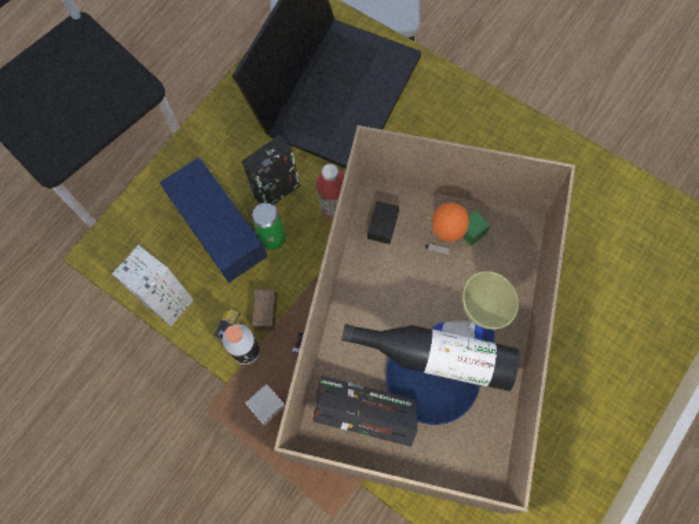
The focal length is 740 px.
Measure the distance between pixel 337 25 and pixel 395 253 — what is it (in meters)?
0.574

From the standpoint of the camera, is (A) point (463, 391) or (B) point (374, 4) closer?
(A) point (463, 391)

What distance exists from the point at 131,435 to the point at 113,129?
2.957ft

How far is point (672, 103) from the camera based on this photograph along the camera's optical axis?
99.69 inches

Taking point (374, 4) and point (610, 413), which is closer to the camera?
point (610, 413)

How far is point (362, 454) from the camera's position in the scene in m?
1.394

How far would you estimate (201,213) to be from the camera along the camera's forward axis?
1.484 meters

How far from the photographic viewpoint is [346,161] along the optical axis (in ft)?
5.209

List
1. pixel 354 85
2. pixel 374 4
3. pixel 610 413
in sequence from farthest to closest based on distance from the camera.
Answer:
pixel 374 4 → pixel 354 85 → pixel 610 413

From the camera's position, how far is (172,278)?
4.464 feet

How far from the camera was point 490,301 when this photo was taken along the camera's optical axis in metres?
1.348

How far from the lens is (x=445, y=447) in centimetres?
139.3

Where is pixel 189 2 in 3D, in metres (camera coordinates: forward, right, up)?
(2.743, -0.599, 0.972)

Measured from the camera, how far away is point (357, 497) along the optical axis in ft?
7.043

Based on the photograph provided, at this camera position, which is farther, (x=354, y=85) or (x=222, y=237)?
(x=354, y=85)

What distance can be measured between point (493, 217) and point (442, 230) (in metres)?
0.163

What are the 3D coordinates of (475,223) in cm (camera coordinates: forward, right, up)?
(149.0, 25.2, 7.7)

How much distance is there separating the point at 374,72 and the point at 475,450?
83.8 centimetres

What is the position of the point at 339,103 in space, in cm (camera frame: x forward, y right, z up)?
(163.4, -2.3, 35.0)

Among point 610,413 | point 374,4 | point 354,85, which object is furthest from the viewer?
point 374,4

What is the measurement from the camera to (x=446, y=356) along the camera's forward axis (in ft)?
4.149

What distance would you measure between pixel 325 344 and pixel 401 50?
0.696 meters

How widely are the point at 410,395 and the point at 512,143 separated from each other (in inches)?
23.15
